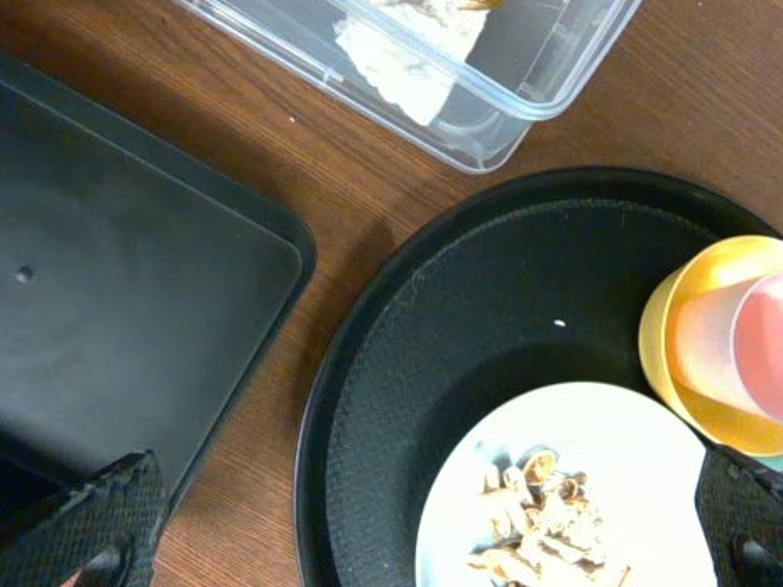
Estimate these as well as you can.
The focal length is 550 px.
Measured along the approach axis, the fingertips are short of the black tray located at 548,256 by 23.6 centimetres.
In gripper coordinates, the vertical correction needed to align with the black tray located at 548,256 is 5.9 centimetres down.
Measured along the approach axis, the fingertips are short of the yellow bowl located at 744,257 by 20.8 centimetres.
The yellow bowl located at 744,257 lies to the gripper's right.
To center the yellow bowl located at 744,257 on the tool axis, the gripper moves 17.2 centimetres to the right and 4.8 centimetres down.
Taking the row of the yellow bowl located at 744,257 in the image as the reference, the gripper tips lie below it.
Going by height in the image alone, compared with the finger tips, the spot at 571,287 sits higher.
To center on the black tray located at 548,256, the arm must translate right.
